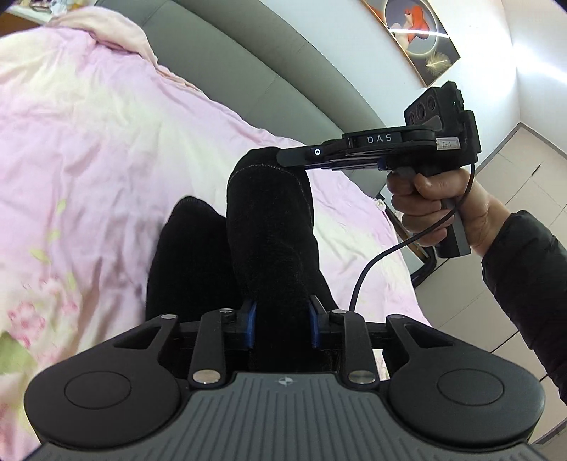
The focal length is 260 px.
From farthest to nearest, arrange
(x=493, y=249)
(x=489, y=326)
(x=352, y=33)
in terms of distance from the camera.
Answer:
(x=489, y=326) → (x=352, y=33) → (x=493, y=249)

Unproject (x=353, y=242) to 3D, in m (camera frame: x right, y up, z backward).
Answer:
(0.214, -0.021, -0.803)

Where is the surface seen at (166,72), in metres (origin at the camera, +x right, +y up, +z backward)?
(-0.379, 0.521, -0.666)

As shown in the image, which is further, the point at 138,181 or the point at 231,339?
the point at 138,181

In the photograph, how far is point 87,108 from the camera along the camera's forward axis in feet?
1.037

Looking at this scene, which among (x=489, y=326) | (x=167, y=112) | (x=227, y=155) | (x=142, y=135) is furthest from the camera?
(x=489, y=326)

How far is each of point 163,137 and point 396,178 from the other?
0.408 m

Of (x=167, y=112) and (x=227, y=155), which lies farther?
(x=227, y=155)

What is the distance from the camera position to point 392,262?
962 millimetres

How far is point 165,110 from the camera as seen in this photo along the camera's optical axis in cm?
50.9

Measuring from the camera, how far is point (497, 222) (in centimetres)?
23.0

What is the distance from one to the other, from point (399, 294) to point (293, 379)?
90.2cm

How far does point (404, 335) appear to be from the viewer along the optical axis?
0.078 meters

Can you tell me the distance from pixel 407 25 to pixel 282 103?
93.9cm

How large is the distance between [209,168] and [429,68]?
1.550 meters

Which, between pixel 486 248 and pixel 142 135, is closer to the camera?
pixel 486 248

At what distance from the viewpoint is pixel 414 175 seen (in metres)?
0.226

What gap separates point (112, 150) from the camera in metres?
0.315

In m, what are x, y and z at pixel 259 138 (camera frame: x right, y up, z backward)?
(-0.087, 0.329, -0.856)

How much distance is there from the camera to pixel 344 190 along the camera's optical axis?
3.379ft

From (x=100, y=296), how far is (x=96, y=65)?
0.583 meters

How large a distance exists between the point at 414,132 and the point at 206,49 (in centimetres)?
102.6

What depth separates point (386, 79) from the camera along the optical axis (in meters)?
1.255
